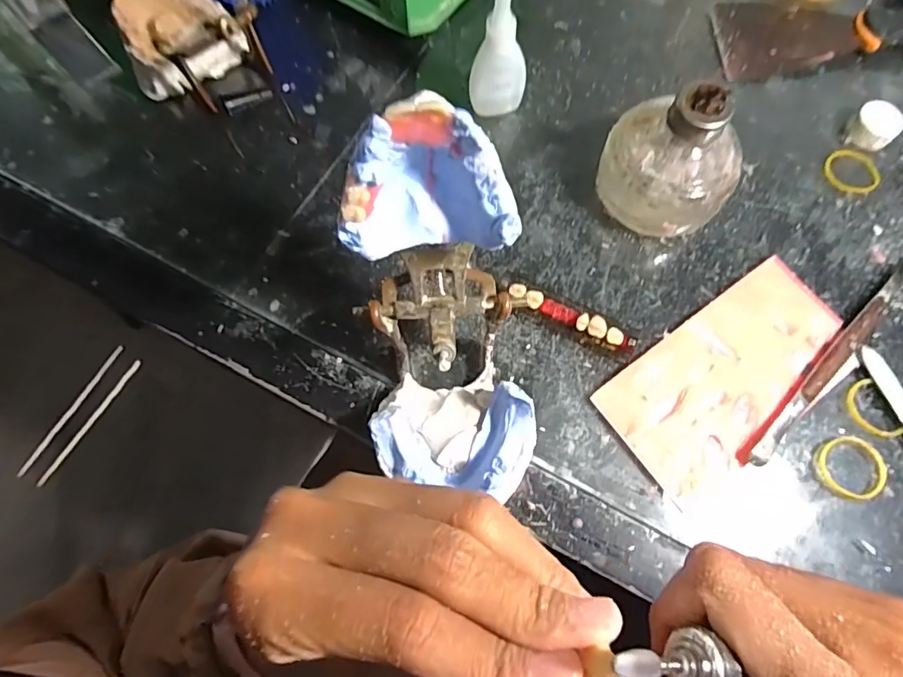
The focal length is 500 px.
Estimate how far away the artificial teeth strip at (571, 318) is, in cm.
28.1
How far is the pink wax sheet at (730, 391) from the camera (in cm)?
27.4
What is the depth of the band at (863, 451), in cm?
26.0
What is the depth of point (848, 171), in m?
0.325
